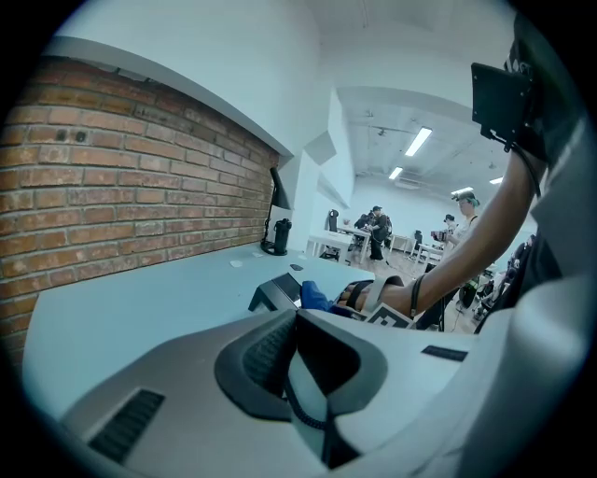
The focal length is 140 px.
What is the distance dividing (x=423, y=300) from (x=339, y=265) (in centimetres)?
66.2

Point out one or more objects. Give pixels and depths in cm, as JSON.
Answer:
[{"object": "phone", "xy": [287, 287], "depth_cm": 36.1}]

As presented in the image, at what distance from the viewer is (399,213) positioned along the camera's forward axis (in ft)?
17.281

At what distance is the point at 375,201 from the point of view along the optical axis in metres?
5.467

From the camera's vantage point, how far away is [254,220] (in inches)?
36.84

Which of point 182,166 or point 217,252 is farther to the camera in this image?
point 217,252

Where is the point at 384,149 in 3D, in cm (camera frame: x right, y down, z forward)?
(275.6, -282.9, 367.6)

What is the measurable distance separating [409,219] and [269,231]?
259.54 inches

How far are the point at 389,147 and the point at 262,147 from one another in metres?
4.590

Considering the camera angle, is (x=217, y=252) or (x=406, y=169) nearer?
(x=217, y=252)

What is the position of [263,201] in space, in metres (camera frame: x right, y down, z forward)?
(-0.254, -0.264, 0.977)

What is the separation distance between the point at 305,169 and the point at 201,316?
42.99 inches

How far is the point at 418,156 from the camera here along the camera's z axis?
130.29 inches

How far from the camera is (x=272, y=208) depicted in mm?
967

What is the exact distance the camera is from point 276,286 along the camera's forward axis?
34.4cm

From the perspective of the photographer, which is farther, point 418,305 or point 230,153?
point 230,153

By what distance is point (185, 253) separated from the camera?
0.537m

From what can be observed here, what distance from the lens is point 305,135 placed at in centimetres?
89.1
